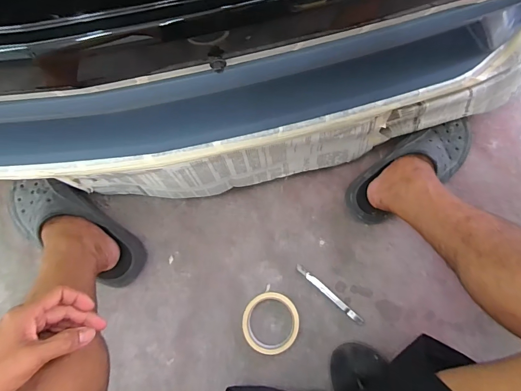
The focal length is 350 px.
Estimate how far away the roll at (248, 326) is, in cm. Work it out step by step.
Edges: (269, 290), (269, 356)
True size across the view ≈ 11.3 cm
Size in the image = 356 - 290 = 66 px
Depth = focal length · true size / size in the image = 350 · 11.3 / 66 = 59.9 cm
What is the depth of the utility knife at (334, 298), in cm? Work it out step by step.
Edges: (297, 266), (362, 324)
True size across the view ≈ 15.7 cm
Size in the image = √((362 - 297)² + (324 - 266)²) = 87 px
Depth = focal length · true size / size in the image = 350 · 15.7 / 87 = 63.2 cm
